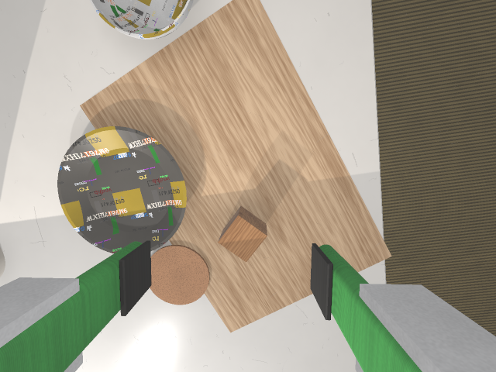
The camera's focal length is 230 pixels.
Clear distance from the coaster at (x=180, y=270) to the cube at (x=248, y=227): 5.2 cm
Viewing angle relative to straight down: 11°
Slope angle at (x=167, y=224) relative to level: 36°
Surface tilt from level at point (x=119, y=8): 49°
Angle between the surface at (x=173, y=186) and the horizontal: 36°
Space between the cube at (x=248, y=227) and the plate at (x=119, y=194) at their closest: 5.5 cm
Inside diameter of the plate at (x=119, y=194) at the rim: 16.5 cm
